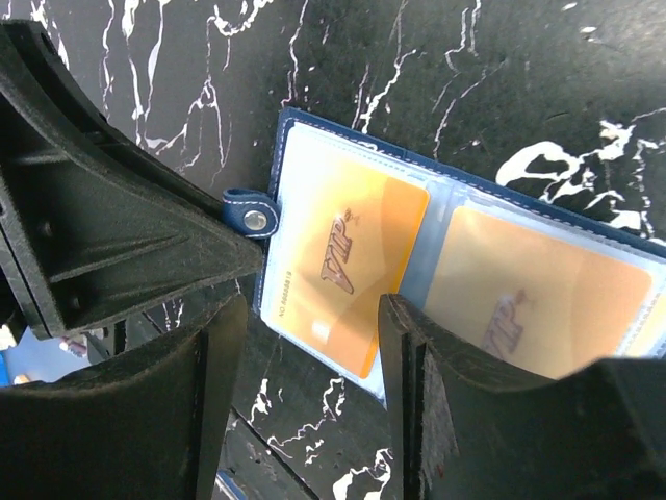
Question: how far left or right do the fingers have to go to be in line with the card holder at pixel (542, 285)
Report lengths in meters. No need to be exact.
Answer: 0.07 meters to the right

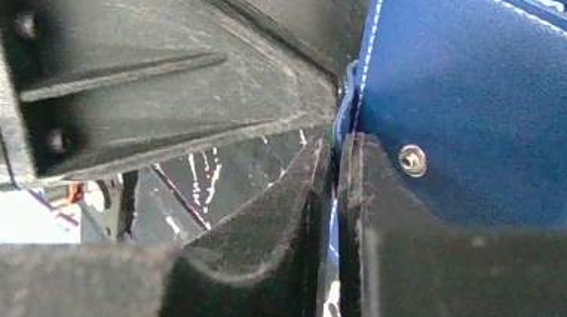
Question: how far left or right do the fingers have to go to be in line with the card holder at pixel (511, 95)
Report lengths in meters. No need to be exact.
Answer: 0.04 meters to the right

